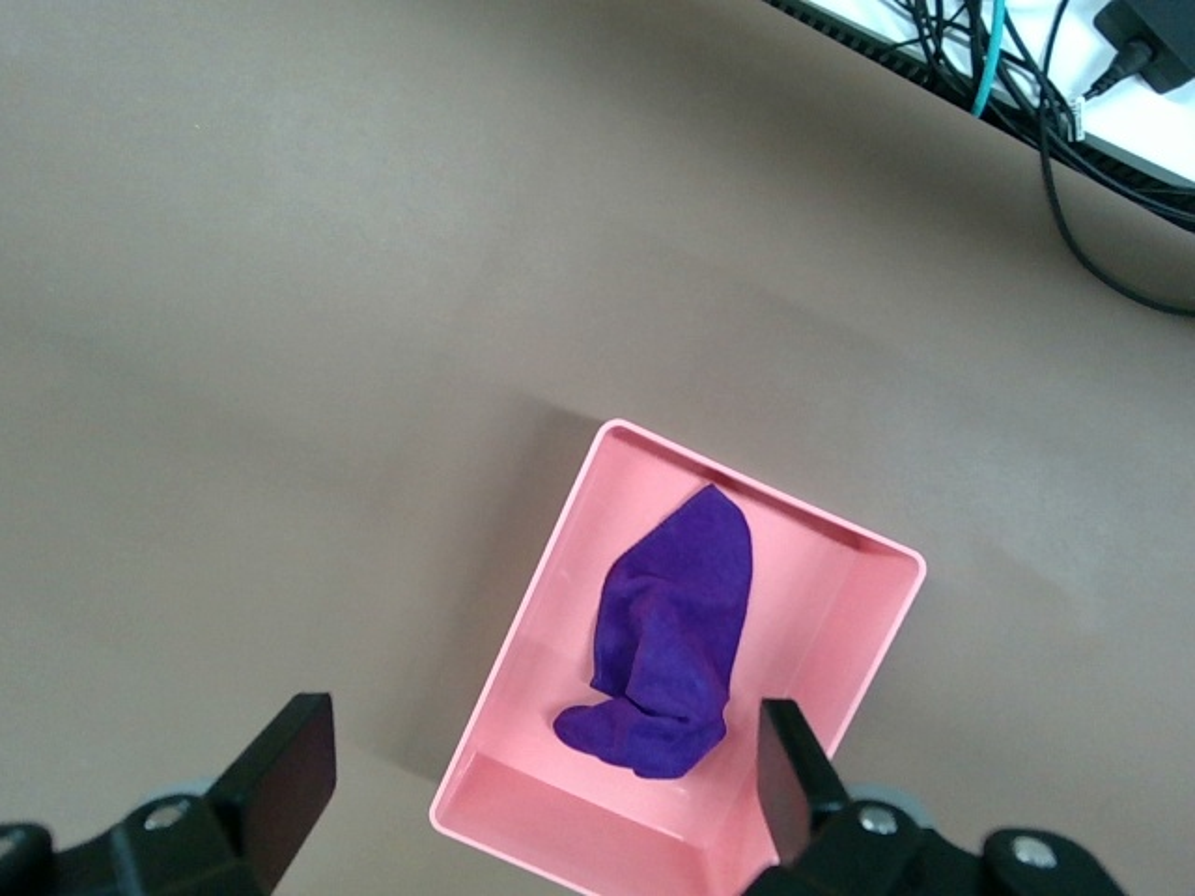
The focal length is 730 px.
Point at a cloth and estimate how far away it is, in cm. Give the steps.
Location: (673, 635)
Edges: (625, 767), (724, 495)
Apparent size = sqrt((724 - 625)**2 + (767 - 495)**2) = 289 px
True size ~ 21.9 cm
Distance = focal length * true size / apparent size = 730 * 21.9 / 289 = 55.3 cm
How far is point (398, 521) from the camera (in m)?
0.589
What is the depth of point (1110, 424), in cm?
56.7
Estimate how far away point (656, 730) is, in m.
0.531
